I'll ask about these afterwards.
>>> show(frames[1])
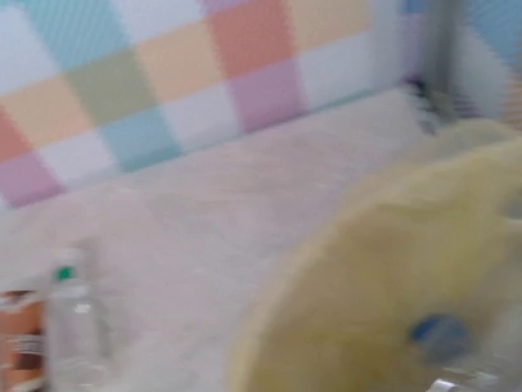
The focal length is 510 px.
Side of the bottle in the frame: left.
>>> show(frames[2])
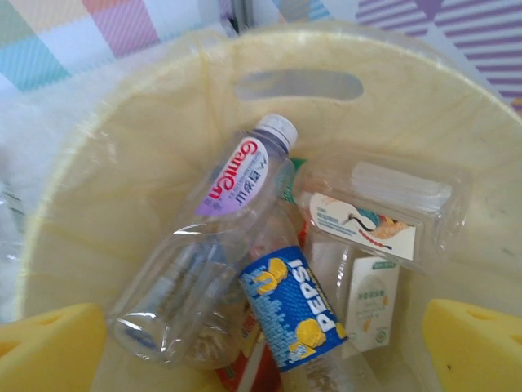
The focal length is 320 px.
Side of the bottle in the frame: left.
